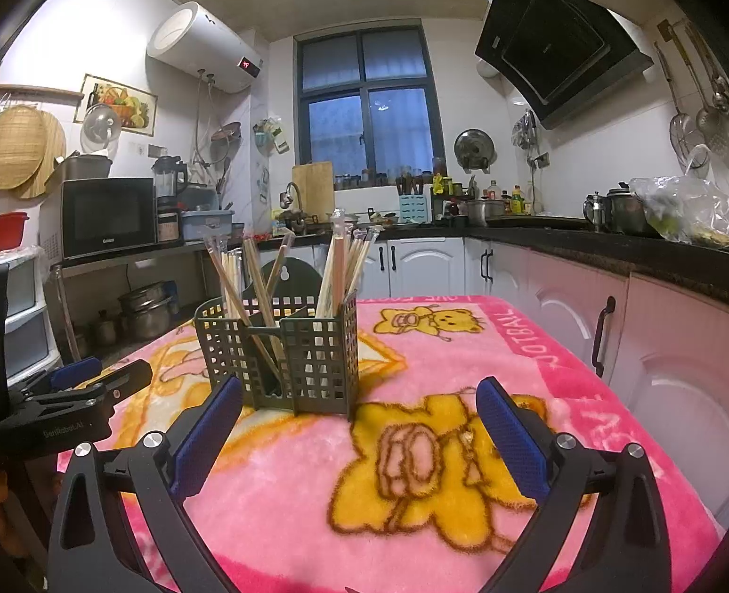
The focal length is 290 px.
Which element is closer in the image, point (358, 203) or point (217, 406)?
point (217, 406)

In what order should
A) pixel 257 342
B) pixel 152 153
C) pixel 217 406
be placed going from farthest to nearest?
pixel 152 153 > pixel 257 342 > pixel 217 406

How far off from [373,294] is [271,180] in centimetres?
128.3

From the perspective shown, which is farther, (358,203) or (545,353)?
(358,203)

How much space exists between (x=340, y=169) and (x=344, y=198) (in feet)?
0.926

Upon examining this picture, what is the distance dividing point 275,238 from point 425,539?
166.6 cm

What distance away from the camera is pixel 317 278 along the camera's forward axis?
33.1 cm

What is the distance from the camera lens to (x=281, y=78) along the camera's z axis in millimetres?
1860

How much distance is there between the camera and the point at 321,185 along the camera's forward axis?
200.7 cm

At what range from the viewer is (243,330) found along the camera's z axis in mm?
278

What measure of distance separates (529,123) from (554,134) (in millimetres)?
304

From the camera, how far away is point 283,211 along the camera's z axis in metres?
2.006

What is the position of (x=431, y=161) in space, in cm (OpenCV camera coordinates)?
(51.1, -102.2, 198.4)

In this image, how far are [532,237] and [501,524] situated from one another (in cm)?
57.9

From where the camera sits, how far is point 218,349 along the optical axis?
289 mm

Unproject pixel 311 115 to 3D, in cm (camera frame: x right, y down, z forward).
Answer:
(-44.4, -153.2, 207.1)

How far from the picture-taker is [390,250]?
59.57 inches

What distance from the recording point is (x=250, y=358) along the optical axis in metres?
0.285

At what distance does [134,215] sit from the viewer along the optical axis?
0.764 meters

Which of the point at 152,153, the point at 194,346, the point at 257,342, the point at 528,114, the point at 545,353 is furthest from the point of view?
the point at 528,114

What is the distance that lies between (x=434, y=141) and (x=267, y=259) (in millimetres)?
1492

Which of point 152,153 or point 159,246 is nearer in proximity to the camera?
point 159,246

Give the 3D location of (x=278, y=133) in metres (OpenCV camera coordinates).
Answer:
(-0.678, -1.299, 1.971)
